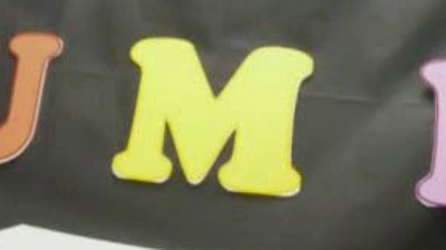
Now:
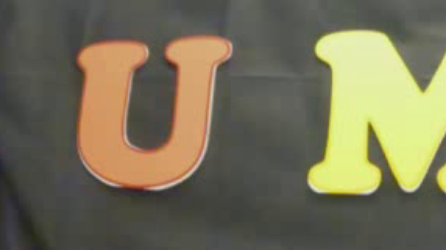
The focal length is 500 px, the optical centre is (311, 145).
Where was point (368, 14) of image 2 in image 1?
[181, 23]
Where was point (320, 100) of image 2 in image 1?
[129, 98]
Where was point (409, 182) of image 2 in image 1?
[194, 175]
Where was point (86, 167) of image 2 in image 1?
out of view
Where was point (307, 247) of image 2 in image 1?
[110, 225]
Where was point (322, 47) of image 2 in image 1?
[136, 51]
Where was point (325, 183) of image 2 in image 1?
[125, 170]
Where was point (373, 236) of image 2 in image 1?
[163, 221]
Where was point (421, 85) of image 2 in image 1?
[215, 91]
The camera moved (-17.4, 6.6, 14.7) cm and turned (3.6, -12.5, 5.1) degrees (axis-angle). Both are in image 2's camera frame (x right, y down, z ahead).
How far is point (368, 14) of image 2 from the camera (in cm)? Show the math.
Match in image 1: (181, 23)
Lens distortion: too large to triangulate
Depth ≈ 87.0 cm
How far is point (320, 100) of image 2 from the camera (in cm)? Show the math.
Match in image 1: (129, 98)
Lens distortion: too large to triangulate
Depth ≈ 86.1 cm
